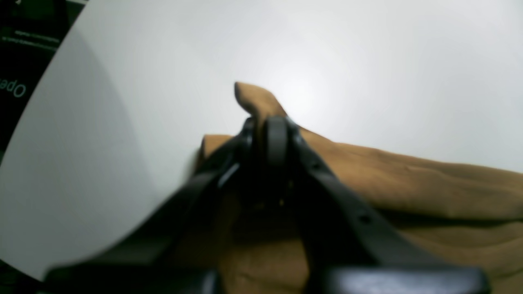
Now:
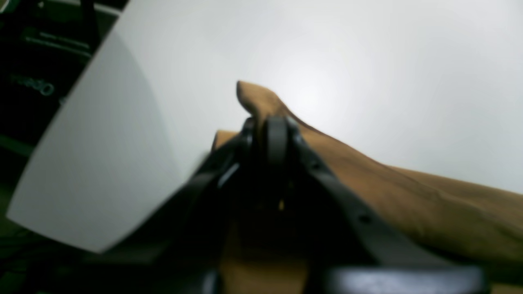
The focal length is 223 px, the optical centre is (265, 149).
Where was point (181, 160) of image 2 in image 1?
[162, 172]
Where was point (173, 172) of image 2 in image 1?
[154, 187]
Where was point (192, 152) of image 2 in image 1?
[174, 163]
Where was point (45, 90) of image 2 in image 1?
[18, 91]
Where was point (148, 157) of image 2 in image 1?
[125, 170]
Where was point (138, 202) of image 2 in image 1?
[115, 222]
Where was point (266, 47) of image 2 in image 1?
[253, 44]
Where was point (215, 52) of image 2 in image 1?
[197, 50]
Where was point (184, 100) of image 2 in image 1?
[163, 105]
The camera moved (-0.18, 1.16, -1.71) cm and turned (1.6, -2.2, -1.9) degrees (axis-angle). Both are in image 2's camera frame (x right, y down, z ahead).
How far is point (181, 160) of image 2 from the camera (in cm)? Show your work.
In image 1: (162, 172)
Lens distortion: small
Corrected for the turn = (162, 172) rotated by (-1.6, 2.2, 1.9) degrees = (171, 175)
Disparity in y = 175 - 160 = 15 px
Pixels from centre = 175 - 149 = 26 px
Depth = (focal length * move down - pixels from centre * move ahead) / disparity = (223 * 1.16 - 26 * (-1.71)) / 15 = (258.68 - (-44.46)) / 15 = 303.14 / 15 = 20.2 cm
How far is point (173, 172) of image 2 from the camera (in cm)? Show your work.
In image 1: (154, 187)
Lens distortion: small
Corrected for the turn = (154, 187) rotated by (-1.6, 2.2, 1.9) degrees = (163, 189)
Disparity in y = 189 - 172 = 17 px
Pixels from centre = 189 - 149 = 40 px
Depth = (focal length * move down - pixels from centre * move ahead) / disparity = (223 * 1.16 - 40 * (-1.71)) / 17 = (258.68 - (-68.4)) / 17 = 327.08 / 17 = 19.2 cm
